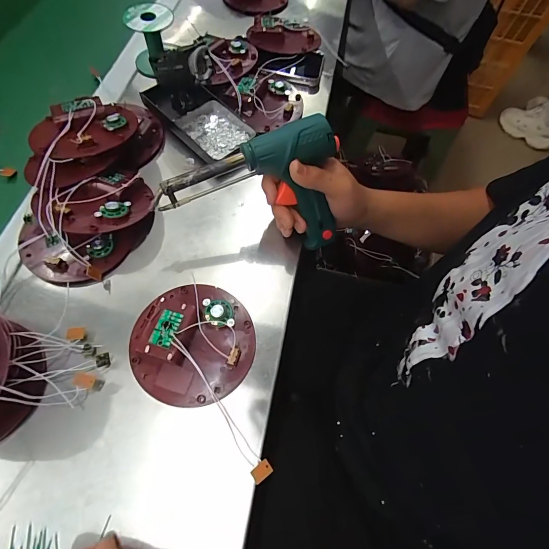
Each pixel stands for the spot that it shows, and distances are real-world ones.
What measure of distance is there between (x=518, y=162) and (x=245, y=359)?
1.852 metres

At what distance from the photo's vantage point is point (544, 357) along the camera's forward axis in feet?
0.801

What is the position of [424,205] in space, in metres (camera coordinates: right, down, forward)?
(0.186, -0.086, 0.417)

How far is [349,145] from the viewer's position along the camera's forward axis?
3.618 ft

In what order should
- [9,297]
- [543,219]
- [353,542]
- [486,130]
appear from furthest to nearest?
[486,130]
[353,542]
[9,297]
[543,219]

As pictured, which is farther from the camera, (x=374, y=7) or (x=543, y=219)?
(x=374, y=7)

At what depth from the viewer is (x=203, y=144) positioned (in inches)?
17.58

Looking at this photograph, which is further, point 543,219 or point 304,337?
point 304,337

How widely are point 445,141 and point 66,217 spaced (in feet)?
4.807

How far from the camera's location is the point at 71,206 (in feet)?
1.157

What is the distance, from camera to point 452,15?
728mm

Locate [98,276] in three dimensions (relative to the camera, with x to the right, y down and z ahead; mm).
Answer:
(-188, 2, 360)

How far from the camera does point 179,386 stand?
320 millimetres

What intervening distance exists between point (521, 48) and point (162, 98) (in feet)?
5.207

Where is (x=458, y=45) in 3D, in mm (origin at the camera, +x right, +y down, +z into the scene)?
(437, -543, 798)

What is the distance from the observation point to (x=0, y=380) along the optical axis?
0.262m

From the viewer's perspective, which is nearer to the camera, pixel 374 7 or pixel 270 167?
pixel 270 167

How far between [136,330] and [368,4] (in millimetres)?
872

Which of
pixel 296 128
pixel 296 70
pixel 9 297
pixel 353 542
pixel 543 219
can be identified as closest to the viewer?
pixel 543 219

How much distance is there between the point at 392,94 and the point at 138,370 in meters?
0.913

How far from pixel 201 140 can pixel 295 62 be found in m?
0.212

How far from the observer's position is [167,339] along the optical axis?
321 millimetres

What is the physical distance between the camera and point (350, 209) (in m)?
0.361
